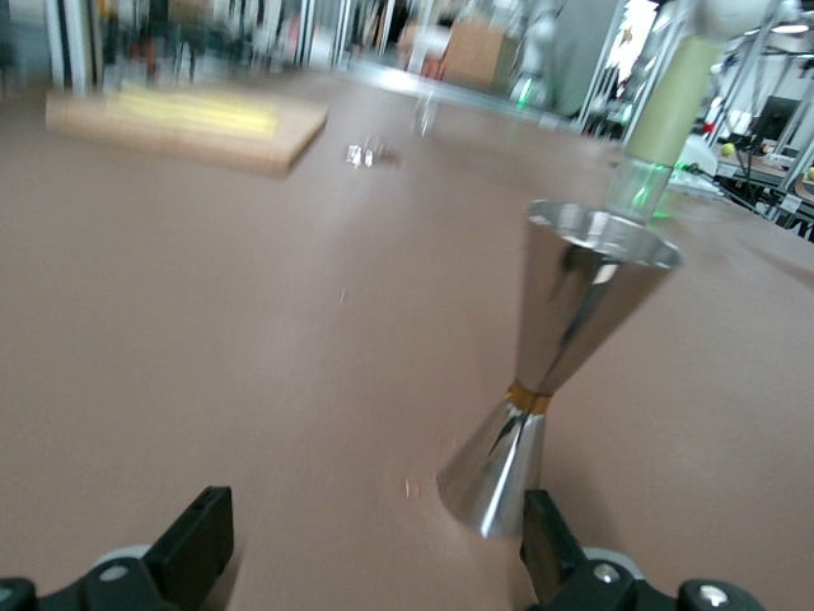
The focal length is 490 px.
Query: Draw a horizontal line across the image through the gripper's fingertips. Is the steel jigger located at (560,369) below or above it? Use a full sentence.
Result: The steel jigger located at (560,369) appears above the gripper's fingertips in the image.
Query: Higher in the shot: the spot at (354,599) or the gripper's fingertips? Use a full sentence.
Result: The gripper's fingertips are higher in the shot.
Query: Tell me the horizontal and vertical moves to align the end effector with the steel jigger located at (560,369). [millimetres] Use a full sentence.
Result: In the plane normal to the approach direction, the tool must move to align with the steel jigger located at (560,369) by 56 mm to the right and 45 mm up.
